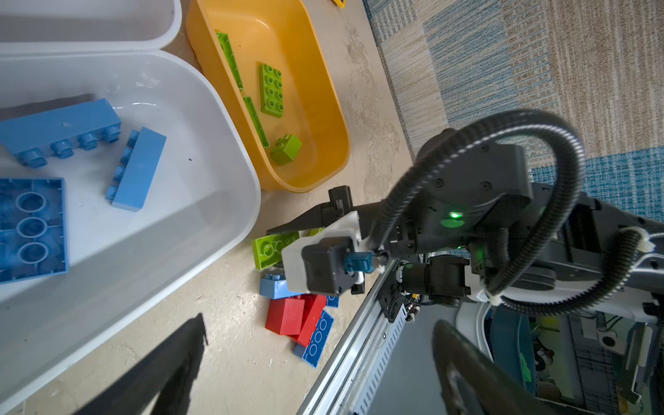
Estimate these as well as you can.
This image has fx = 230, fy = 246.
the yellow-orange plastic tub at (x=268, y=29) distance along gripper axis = 34.7 centimeters
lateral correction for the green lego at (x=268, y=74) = 6.6 centimeters to the left
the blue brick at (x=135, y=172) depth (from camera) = 18.9 centimeters
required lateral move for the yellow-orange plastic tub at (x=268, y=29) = left
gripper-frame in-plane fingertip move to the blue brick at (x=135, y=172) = 14.7 centimeters to the left / 2.3 centimeters up
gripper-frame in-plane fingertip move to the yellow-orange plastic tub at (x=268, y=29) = 6.8 centimeters to the left / 14.5 centimeters up
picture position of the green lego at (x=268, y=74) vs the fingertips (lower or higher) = higher
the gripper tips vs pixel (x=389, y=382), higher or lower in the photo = higher
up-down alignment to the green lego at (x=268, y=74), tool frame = 9.0 centimeters up
